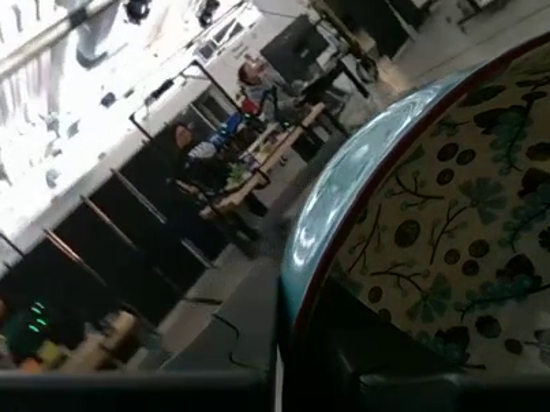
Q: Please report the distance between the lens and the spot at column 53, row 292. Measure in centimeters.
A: 333.4
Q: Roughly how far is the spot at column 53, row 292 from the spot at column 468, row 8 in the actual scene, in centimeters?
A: 441.6
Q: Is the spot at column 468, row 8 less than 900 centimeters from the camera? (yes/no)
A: yes
